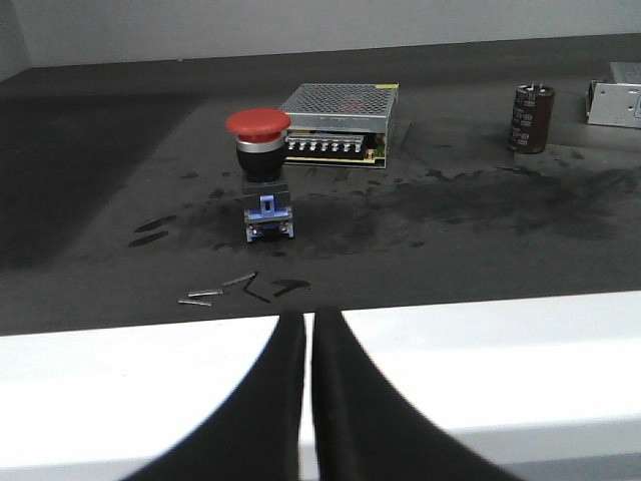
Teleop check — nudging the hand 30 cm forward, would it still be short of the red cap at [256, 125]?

no

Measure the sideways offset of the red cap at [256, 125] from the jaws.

Roughly 0.027 m left for the red cap at [256, 125].

